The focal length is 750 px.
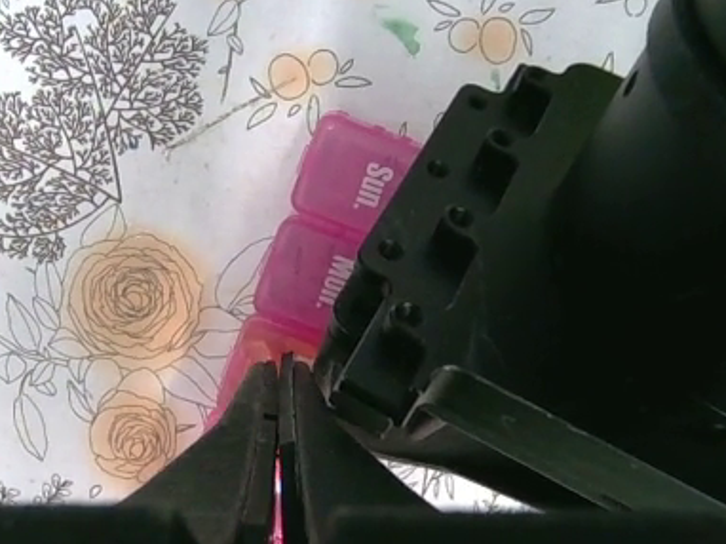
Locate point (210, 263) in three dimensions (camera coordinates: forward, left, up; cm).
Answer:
(21.3, 4.4, 0.2)

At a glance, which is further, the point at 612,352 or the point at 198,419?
the point at 198,419

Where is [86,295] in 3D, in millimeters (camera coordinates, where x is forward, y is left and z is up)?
(209, 80, -7)

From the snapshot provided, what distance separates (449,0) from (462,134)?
10.2 centimetres

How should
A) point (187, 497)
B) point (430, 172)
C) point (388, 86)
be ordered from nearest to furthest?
point (187, 497) → point (430, 172) → point (388, 86)

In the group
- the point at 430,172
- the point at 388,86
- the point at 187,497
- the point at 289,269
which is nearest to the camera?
the point at 187,497

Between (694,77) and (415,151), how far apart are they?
0.383 ft

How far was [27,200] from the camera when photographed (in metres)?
0.203

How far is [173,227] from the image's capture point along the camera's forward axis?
0.210 metres

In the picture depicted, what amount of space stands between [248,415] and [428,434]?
0.056 meters

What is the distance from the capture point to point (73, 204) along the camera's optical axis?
205mm

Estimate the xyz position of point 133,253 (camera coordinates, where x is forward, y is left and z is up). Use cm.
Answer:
(21.0, 6.6, 0.5)

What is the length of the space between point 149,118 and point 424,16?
8.3 centimetres

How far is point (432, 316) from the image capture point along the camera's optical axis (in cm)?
9.8

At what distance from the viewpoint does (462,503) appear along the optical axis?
234mm

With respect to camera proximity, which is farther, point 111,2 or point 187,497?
point 111,2

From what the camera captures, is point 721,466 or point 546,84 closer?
point 721,466

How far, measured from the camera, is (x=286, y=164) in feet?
0.699

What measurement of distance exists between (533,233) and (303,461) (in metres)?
0.047

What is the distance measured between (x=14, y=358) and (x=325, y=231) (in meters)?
0.099

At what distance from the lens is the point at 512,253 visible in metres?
0.108

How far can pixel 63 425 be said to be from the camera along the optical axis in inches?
8.35

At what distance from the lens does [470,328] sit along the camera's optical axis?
9.8 centimetres
